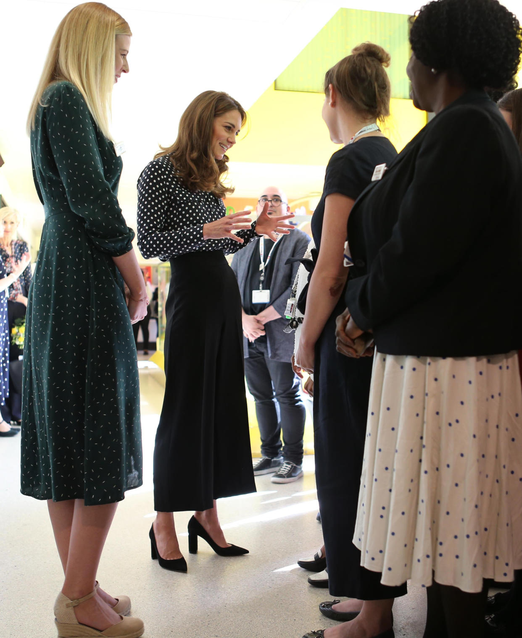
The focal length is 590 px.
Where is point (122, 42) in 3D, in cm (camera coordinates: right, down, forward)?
(-42, -83, 176)

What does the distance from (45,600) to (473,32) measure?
6.93 ft

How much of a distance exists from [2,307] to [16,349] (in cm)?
63

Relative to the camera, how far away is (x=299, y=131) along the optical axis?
8.63 meters

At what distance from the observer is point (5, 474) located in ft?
12.5

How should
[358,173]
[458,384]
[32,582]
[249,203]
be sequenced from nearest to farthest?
[458,384]
[358,173]
[32,582]
[249,203]

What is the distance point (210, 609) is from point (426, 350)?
1.31 meters

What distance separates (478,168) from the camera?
1089 millimetres

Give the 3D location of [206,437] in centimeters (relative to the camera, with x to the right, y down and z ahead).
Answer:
(-21, 46, 229)

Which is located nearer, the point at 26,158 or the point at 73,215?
the point at 73,215

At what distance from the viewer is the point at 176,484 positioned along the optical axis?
226cm

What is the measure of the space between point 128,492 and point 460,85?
2.87 metres

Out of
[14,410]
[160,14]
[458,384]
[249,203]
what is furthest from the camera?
[249,203]

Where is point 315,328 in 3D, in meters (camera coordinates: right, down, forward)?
(0.16, 0.03, 1.70)

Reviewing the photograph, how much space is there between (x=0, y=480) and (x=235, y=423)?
2074 mm

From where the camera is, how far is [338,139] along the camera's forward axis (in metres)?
1.84

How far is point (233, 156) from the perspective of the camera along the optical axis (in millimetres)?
8375

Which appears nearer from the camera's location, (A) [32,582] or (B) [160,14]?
(A) [32,582]

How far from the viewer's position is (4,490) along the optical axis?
343cm

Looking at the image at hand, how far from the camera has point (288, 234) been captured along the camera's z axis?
12.9 feet

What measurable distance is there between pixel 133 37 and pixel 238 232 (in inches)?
102

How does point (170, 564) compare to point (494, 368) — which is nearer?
point (494, 368)

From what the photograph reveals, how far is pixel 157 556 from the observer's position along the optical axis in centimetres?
238
